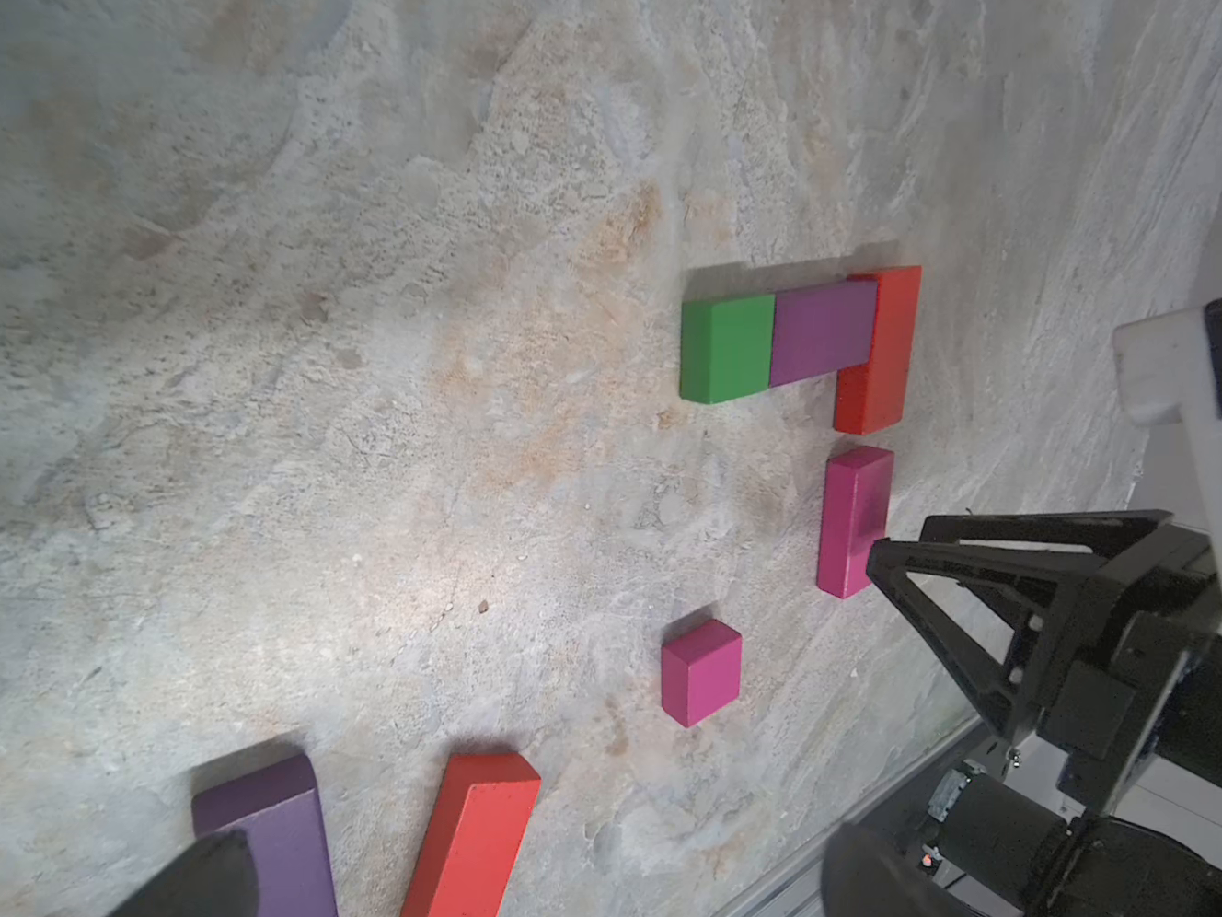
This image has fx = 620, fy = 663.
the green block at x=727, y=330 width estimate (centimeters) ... 3.1
